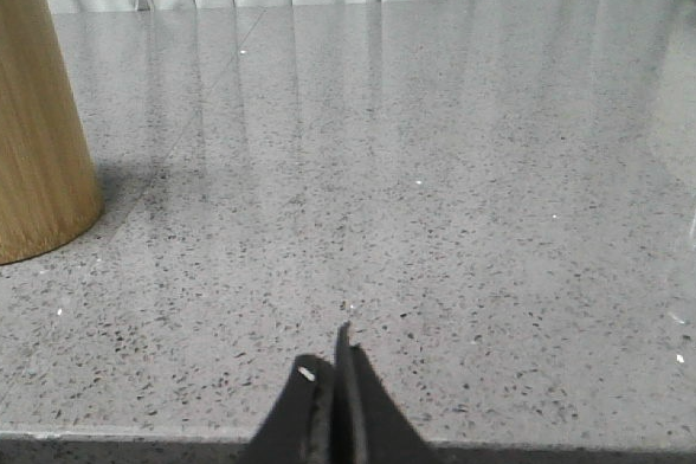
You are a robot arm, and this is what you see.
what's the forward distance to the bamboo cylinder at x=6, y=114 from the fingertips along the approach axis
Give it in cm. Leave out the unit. 13.8
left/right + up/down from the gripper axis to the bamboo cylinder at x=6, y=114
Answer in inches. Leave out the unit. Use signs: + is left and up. (5.1, 1.4)
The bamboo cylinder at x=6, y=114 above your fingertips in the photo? yes
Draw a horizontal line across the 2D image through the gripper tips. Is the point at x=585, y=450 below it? yes
